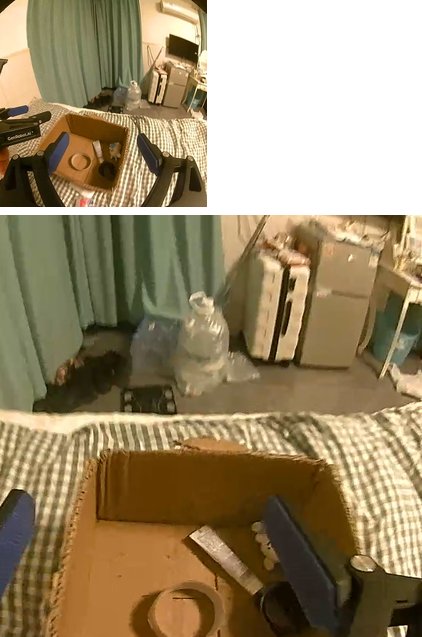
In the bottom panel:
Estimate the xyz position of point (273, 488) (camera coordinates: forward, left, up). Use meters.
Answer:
(0.412, -0.079, -0.077)

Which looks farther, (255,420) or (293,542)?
(255,420)

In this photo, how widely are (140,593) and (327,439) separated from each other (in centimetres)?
38.4

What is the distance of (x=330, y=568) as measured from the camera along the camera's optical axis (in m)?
0.081

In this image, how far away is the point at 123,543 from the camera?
40.7 centimetres

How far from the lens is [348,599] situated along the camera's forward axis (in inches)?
2.83

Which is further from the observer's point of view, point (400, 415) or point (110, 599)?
point (400, 415)

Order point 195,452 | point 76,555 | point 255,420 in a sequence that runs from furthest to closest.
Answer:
point 255,420, point 195,452, point 76,555

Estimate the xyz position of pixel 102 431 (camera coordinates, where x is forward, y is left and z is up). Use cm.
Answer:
(56.9, 19.1, -1.0)

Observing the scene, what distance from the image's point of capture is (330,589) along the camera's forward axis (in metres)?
0.074

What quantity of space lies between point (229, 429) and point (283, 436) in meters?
0.096

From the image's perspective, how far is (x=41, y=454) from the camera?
1.667 ft

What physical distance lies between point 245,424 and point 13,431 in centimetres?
42.4

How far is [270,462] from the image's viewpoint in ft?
1.243

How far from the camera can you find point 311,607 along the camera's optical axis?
0.268 ft

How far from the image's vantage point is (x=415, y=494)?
1.659ft

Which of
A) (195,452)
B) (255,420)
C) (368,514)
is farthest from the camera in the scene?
(255,420)

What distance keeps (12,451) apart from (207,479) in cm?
35.2

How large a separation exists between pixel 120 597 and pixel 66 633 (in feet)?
0.450

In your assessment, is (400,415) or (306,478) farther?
(400,415)

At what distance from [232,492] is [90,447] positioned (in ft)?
0.860

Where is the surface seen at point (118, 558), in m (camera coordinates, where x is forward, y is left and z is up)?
(0.391, 0.111, -0.170)

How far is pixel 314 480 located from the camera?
377 millimetres
